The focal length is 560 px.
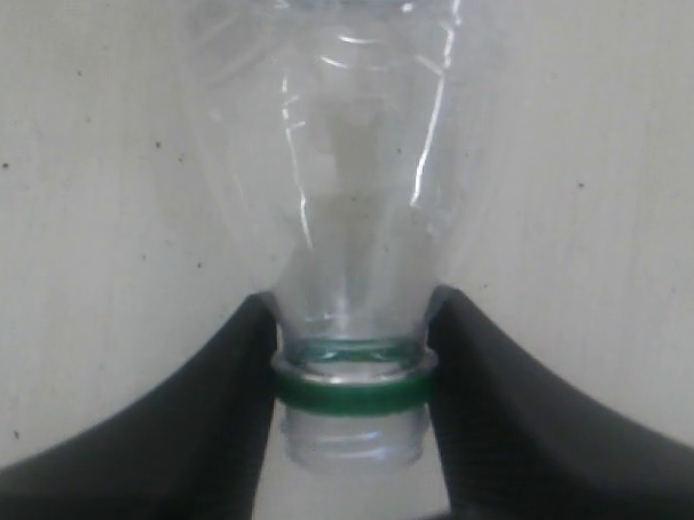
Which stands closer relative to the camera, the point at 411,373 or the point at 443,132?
the point at 411,373

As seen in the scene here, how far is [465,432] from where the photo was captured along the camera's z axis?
0.10 m

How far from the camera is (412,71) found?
14.0cm

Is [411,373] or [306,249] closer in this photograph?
[411,373]

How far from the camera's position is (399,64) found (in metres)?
0.14

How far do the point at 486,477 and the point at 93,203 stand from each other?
116 millimetres

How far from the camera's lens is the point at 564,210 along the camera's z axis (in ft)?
0.46

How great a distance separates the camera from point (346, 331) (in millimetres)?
118

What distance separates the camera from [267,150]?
14.5cm

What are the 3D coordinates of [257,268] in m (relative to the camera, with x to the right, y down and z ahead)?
(-0.024, 0.002, 0.148)

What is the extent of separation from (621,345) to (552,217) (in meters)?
0.04

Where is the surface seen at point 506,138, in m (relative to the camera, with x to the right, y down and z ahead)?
(0.040, -0.031, 0.140)

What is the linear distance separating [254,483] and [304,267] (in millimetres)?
52

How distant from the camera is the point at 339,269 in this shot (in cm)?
13.7

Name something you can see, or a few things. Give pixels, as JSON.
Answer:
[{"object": "green neck ring", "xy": [352, 391]}]

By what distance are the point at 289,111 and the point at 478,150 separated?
49 millimetres

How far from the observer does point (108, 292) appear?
0.15m
